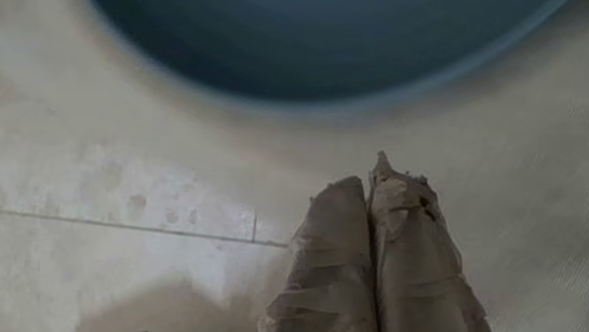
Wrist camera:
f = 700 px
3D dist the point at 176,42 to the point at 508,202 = 11 cm.
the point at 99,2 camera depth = 22 cm.
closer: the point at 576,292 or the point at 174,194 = The point at 576,292.
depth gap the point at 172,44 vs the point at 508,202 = 3 cm.
